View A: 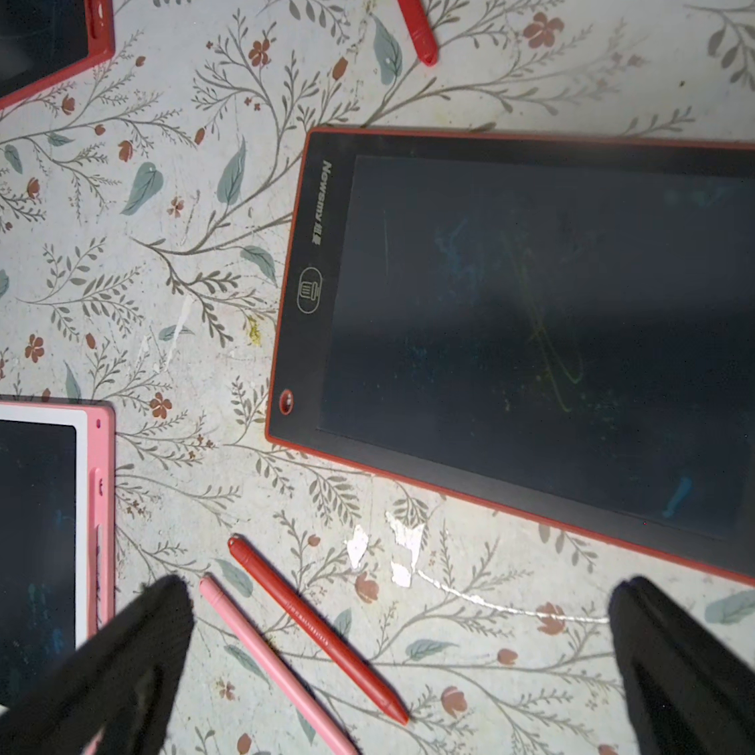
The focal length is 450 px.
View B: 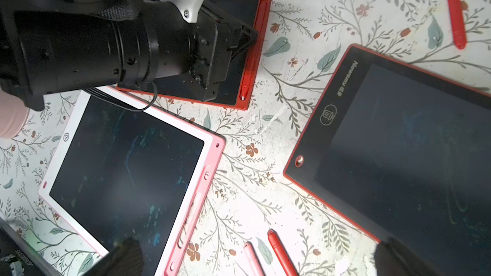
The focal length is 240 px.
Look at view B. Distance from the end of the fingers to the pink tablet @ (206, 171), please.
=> 19.4 cm
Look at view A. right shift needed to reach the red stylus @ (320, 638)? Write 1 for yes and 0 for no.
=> 0
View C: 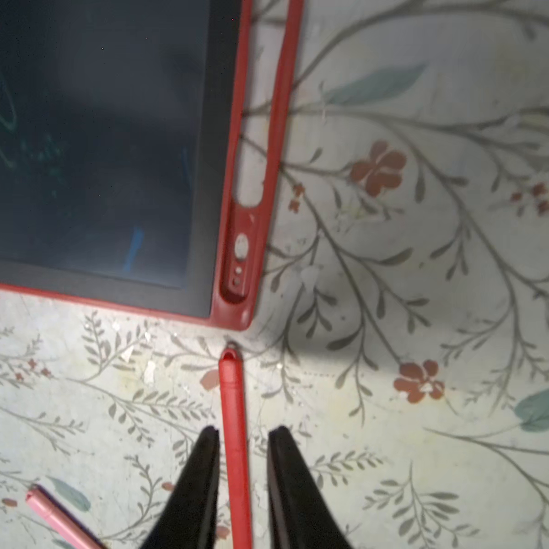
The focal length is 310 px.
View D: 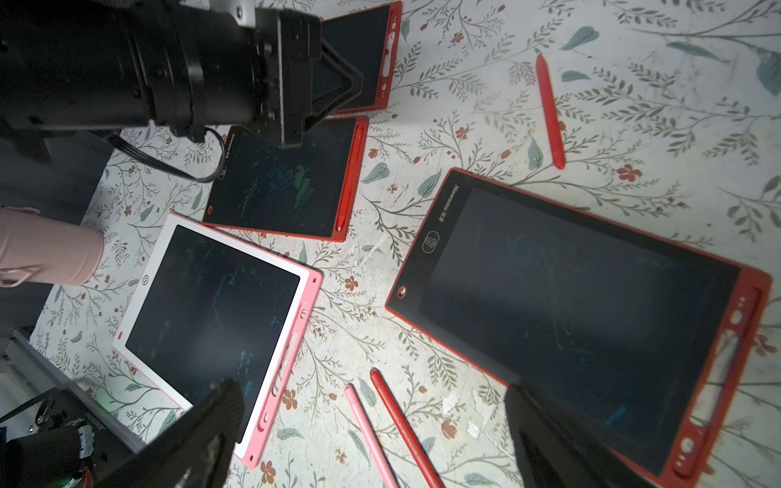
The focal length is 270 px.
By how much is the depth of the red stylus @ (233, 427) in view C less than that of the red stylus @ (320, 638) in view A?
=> 8.5 cm
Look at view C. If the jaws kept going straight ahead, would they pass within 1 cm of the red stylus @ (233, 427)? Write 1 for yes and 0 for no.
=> 0
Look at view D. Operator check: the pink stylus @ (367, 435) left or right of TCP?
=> left
